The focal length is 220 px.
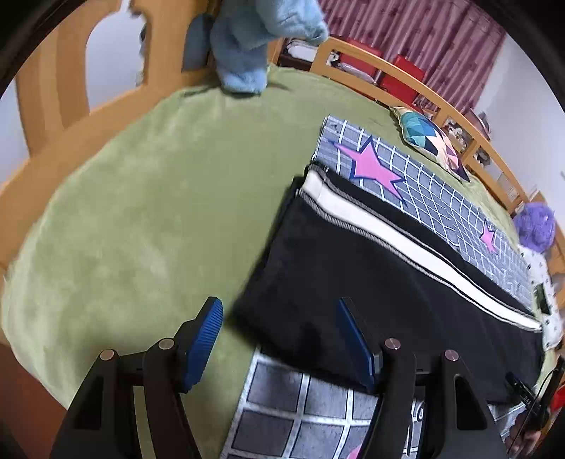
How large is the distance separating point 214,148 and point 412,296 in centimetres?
31.2

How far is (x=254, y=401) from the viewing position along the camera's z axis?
0.12 meters

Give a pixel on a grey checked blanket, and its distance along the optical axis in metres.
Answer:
(310, 406), 0.129 metres

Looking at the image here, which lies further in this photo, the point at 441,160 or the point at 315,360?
the point at 441,160

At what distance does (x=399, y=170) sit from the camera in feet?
1.36

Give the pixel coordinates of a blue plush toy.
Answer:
(247, 42)

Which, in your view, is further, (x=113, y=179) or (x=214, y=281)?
(x=113, y=179)

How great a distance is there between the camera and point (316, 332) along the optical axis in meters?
0.15

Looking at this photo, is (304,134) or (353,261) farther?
(304,134)

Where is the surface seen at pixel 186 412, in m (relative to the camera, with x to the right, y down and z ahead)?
(-0.062, 0.112, 0.105)

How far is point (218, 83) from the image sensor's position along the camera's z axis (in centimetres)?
42.1

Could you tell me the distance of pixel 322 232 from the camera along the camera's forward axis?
205 millimetres

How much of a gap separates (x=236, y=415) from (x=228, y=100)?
1.701 feet

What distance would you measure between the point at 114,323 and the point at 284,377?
13.4 cm

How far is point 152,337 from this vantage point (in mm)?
127

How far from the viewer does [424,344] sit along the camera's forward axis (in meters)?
0.17

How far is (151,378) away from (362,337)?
3.17 inches

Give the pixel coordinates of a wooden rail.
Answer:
[46,106]

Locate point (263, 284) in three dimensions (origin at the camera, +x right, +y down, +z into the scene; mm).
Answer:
(-12, 29, 160)

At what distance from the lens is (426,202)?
38.4 centimetres

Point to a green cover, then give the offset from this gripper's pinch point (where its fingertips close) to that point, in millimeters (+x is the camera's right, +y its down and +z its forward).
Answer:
[141,197], offset (-144, -85, 61)
